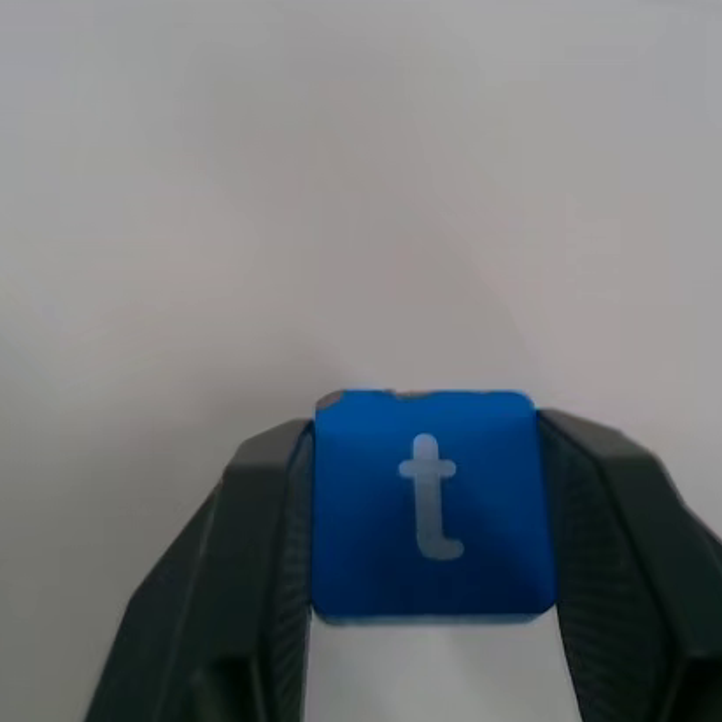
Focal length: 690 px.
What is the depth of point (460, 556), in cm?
9.0
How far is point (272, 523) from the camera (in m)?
0.068
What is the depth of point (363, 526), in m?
0.091
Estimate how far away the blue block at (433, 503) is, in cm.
9.6
